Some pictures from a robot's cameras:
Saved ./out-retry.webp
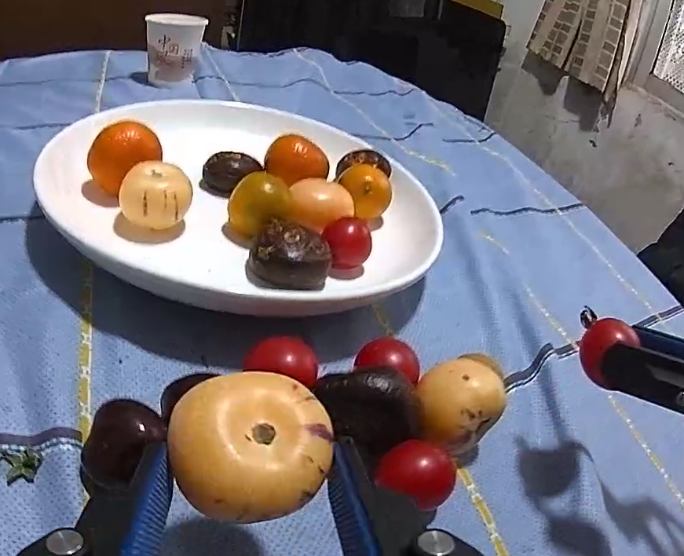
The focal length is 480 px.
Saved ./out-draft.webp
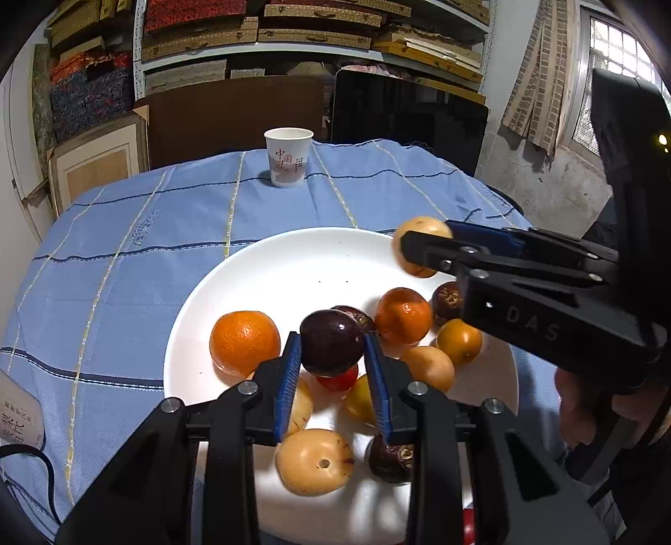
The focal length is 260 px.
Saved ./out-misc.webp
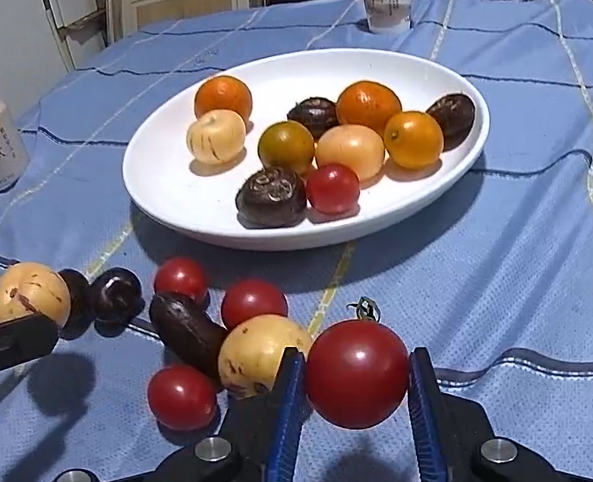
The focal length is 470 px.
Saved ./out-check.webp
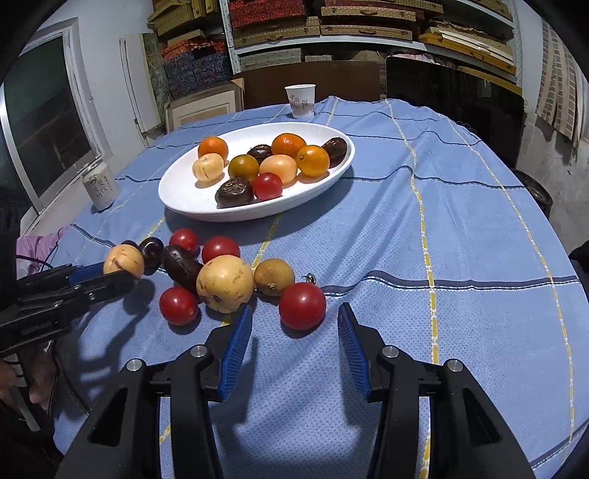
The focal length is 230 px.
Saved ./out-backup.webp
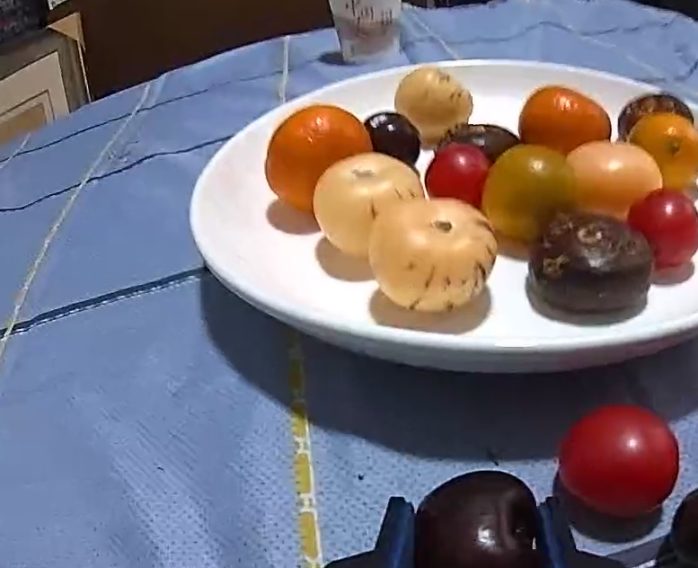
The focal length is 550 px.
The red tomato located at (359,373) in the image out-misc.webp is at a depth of 0.114 metres.
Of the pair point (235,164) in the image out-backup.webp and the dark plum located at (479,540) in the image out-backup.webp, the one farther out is point (235,164) in the image out-backup.webp.
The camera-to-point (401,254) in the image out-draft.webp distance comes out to 0.150 metres.
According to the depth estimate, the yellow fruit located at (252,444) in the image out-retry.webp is 0.103 metres from the camera.
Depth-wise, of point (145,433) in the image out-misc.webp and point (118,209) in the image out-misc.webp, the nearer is point (145,433) in the image out-misc.webp.
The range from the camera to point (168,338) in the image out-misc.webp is 0.198 metres.
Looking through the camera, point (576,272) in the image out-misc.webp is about 0.211 metres away.
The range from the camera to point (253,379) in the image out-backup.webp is 0.188 metres.
